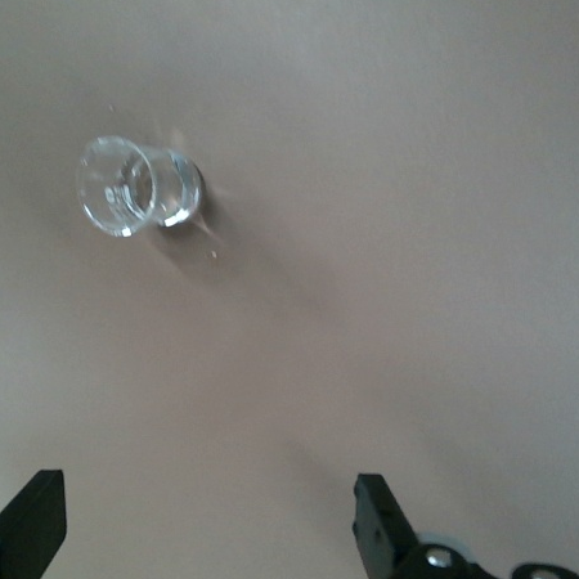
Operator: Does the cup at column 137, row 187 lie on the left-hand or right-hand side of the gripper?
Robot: left
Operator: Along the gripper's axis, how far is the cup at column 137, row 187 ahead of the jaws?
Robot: 15.8 cm
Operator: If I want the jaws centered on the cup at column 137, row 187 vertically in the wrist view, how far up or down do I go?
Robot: up by 11.3 cm
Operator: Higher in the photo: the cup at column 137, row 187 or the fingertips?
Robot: the cup at column 137, row 187
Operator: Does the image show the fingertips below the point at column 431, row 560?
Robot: no
